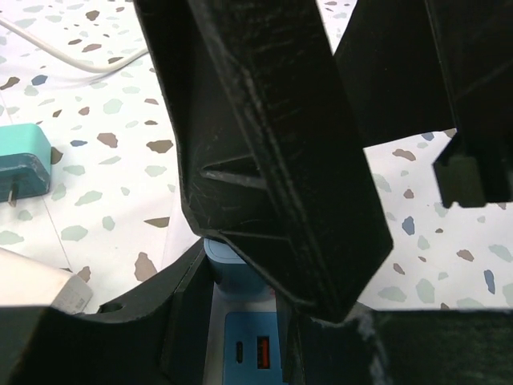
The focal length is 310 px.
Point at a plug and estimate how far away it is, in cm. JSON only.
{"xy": [26, 148], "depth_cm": 19.2}
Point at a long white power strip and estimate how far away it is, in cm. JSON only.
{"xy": [29, 282], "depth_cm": 14.3}
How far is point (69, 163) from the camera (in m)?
0.222
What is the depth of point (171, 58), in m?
0.064
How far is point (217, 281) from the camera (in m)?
0.129
